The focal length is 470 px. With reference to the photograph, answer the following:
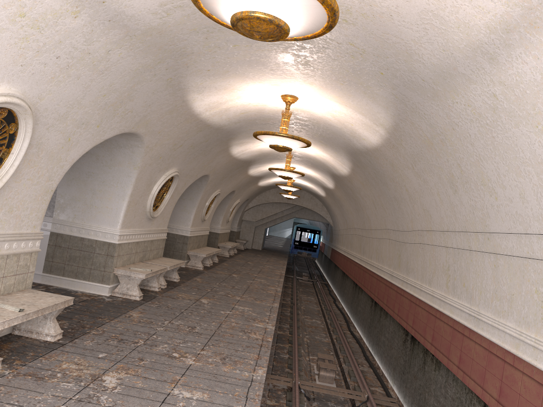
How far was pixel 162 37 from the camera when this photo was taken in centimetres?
513

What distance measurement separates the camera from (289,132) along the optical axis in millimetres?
11101

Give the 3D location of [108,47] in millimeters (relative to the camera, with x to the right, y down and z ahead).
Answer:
(-1677, -1601, 4836)

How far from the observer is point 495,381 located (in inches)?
200

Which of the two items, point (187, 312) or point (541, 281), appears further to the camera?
point (187, 312)

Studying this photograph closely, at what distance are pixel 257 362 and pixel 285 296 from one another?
13.0 metres

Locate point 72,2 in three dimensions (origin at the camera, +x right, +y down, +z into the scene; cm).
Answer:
(-166, -168, 393)

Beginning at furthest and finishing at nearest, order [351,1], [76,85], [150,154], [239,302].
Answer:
[239,302] > [150,154] > [76,85] > [351,1]

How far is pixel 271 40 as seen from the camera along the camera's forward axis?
3.26 m

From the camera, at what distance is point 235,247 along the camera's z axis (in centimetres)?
2363

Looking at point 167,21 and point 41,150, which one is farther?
point 41,150

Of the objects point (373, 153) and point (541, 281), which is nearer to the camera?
point (541, 281)

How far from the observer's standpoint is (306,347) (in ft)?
39.4

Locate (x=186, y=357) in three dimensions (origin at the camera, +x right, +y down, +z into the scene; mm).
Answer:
(-1066, 1935, 5888)

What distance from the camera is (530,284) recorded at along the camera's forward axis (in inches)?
180

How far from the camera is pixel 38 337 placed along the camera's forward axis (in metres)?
5.63

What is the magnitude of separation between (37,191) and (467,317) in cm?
560

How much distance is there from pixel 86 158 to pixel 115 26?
439 cm

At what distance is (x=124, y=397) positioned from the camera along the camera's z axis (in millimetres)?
4413

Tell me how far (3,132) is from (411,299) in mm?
7207

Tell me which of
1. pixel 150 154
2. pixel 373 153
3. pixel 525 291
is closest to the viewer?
pixel 525 291

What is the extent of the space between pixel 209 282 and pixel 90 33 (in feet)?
29.0

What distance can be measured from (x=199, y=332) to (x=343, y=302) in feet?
42.1
